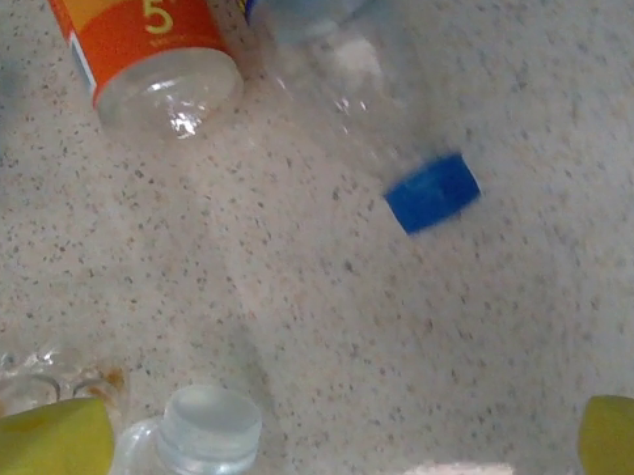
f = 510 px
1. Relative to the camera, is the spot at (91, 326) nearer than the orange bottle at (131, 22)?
no
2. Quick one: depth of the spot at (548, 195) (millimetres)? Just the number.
199
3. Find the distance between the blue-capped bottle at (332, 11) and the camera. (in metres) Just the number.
0.164
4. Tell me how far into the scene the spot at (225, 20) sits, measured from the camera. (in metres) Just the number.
0.234
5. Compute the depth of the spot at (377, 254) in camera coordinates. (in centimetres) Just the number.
21.9
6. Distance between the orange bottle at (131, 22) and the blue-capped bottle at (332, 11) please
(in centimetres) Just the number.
7.2
